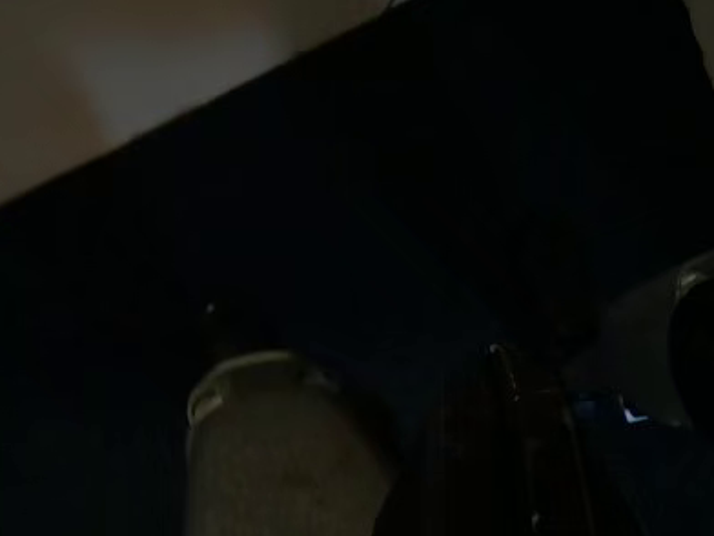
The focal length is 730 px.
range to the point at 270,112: 0.640 m.
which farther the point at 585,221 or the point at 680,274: The point at 585,221.
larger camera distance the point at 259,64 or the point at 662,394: The point at 259,64.
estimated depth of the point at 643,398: 0.399 m.
